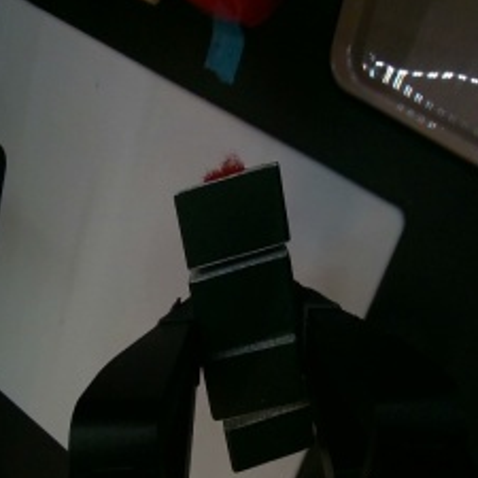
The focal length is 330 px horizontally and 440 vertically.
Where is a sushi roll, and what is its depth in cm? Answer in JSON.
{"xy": [232, 224], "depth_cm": 10.8}
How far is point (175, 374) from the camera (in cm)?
8.6
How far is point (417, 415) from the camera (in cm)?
7.1
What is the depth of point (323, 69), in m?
0.220
